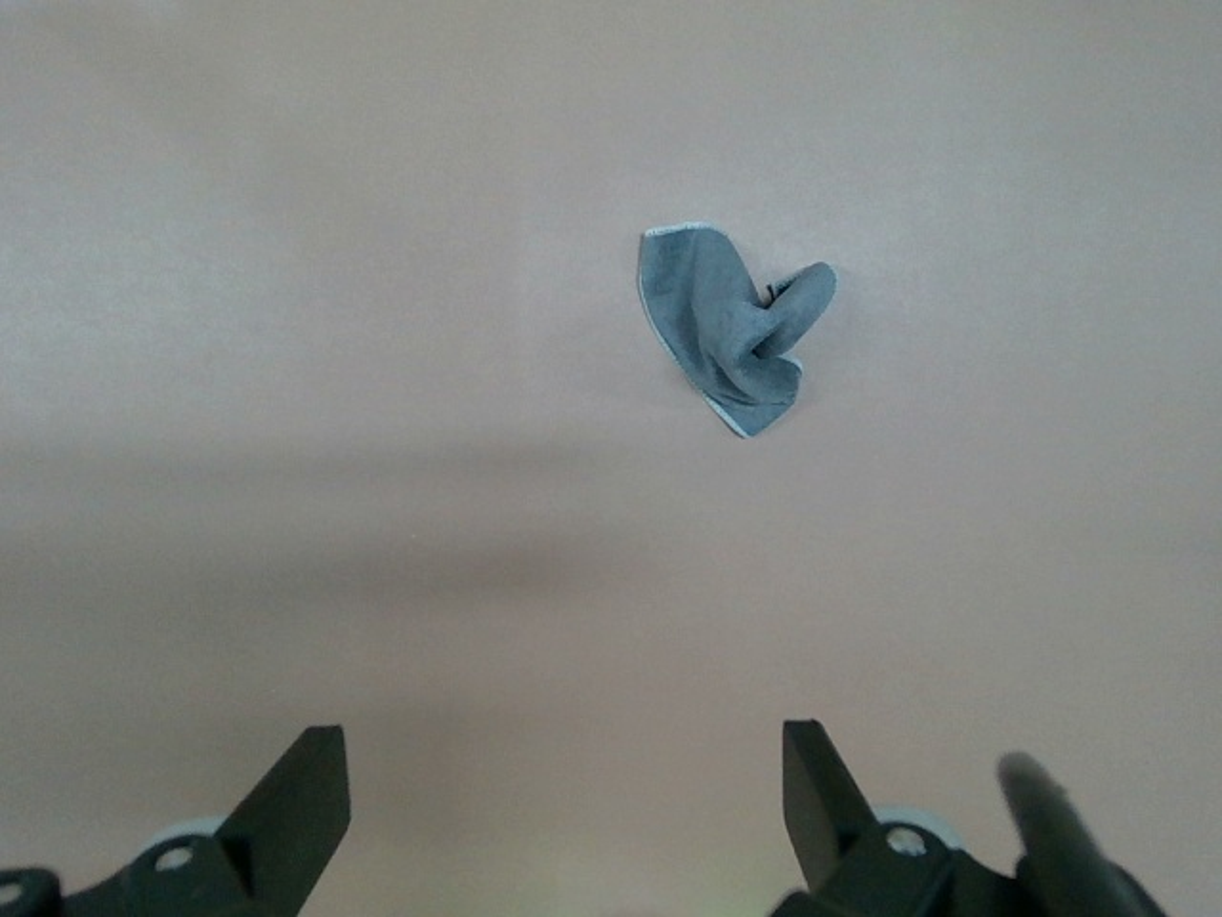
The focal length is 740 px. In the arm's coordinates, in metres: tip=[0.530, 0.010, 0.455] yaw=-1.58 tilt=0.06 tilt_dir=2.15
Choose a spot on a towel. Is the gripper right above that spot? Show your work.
Towel: pixel (732, 339)
Where the gripper would land: (625, 450)
Offset right in the image ≈ 0.078 m
Offset up in the image ≈ 0.090 m
Image right, in the arm's axes = (cos(yaw), sin(yaw)) = (cos(-1.58), sin(-1.58)) = (-0.009, -1.000)
Image up, in the arm's axes = (-sin(yaw), cos(yaw)) = (1.000, -0.009)
Move = offset right × image right + offset up × image up = 0.078 × (-0.009, -1.000) + 0.090 × (1.000, -0.009) = (0.089, -0.079) m
New position = tip + move = (0.530, 0.010) + (0.089, -0.079) = (0.619, -0.069) m
Distance to move = √(0.089² + (-0.079)²) = 0.119 m
Lined up (within 0.02 m)? 0.119 ≥ 0.02, so no
